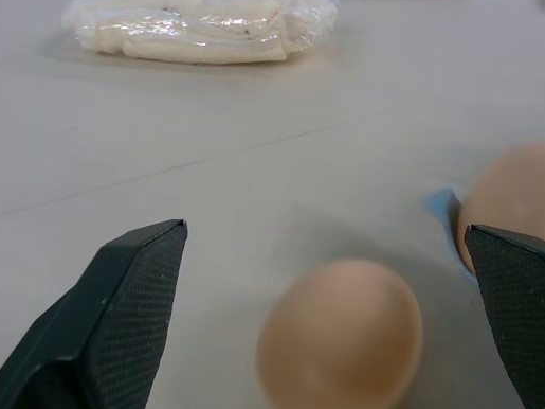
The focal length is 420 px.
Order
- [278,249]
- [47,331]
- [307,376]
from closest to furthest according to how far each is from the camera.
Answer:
[47,331]
[307,376]
[278,249]

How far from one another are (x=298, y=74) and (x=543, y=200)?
8.19 inches

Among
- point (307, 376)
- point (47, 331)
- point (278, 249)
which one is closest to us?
point (47, 331)

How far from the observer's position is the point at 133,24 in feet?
1.002

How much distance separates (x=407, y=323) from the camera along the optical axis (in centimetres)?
10.9

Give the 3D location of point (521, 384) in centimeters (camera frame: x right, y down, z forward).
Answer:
(4.8, 3.4, 7.6)

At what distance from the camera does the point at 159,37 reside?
29.5cm

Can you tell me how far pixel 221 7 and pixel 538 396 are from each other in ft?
0.945

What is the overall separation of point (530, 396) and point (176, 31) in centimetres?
29.2

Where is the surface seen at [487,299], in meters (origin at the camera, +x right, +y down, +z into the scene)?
(0.048, 0.021, 0.090)

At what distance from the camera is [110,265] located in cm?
7.1

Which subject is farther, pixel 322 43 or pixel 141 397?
pixel 322 43

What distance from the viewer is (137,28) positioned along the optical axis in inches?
11.97

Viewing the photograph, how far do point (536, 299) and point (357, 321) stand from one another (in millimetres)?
48

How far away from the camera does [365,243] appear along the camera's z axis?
15.7cm

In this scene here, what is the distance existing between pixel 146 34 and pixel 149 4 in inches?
1.01

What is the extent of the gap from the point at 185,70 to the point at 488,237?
0.261 metres

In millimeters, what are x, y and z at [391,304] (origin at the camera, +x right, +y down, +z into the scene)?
(33, 28, 113)

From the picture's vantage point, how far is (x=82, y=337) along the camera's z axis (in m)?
0.059

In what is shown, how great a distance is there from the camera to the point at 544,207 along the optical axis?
0.115 metres

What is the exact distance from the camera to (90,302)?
64 mm

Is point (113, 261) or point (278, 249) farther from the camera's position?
point (278, 249)

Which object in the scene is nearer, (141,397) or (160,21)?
(141,397)
